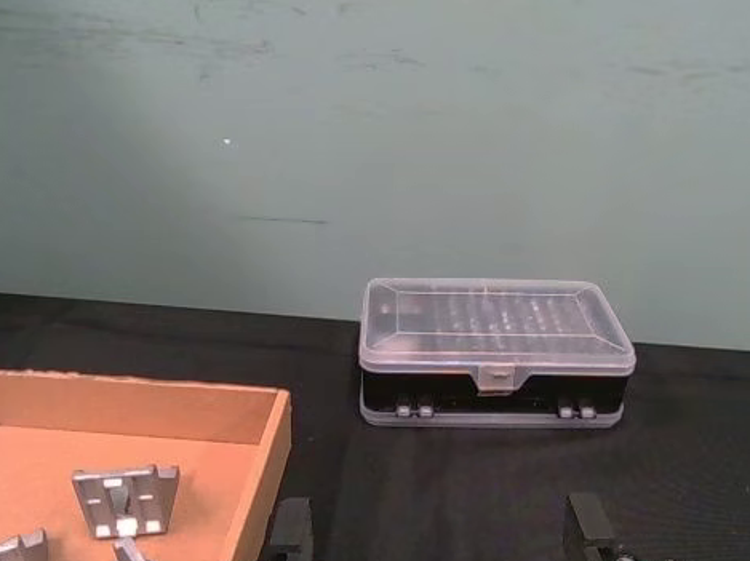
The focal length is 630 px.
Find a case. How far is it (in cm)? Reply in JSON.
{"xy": [496, 350], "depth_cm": 35.6}
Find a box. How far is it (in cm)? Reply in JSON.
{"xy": [96, 403], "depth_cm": 34.6}
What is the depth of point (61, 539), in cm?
29.5
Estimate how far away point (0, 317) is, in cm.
45.4
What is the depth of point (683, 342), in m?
0.752
